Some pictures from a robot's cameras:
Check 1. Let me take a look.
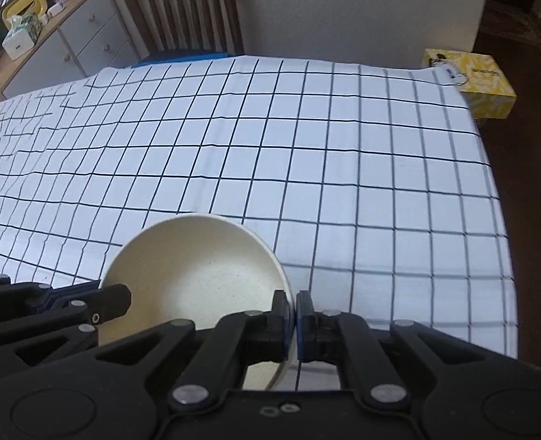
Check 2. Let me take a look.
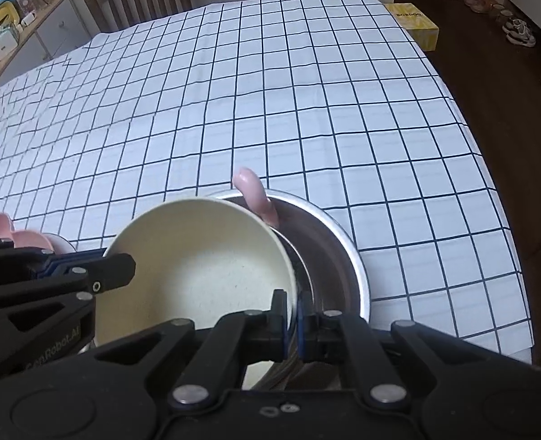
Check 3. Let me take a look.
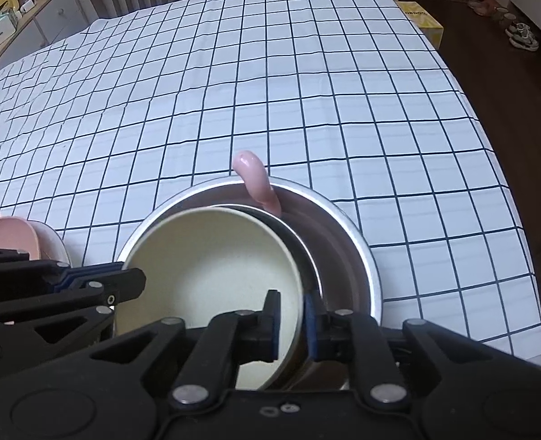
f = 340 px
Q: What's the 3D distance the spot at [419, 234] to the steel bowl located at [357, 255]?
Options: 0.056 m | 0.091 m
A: 0.091 m
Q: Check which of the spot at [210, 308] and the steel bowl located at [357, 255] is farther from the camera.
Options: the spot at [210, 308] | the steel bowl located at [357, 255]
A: the steel bowl located at [357, 255]
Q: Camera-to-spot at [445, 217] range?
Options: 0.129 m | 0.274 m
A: 0.274 m
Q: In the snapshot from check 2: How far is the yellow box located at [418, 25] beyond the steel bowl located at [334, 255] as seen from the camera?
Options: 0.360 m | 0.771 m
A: 0.771 m
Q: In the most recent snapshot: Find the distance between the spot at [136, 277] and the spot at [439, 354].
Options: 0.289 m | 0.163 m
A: 0.163 m
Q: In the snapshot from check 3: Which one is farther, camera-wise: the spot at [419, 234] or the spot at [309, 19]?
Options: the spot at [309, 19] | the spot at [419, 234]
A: the spot at [309, 19]
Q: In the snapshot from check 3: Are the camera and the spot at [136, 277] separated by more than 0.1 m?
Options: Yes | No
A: Yes
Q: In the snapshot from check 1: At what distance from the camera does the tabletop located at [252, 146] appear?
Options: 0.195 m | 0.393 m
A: 0.393 m
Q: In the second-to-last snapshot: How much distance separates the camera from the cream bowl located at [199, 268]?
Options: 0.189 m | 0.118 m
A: 0.189 m
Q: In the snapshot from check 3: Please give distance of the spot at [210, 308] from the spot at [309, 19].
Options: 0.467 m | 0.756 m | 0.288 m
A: 0.467 m
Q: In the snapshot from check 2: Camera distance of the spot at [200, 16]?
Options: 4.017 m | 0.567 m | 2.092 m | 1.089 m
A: 0.567 m
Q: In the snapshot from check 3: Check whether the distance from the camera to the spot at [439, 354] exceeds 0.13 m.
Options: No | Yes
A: No
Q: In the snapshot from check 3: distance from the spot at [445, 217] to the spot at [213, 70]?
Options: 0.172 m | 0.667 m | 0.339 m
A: 0.339 m
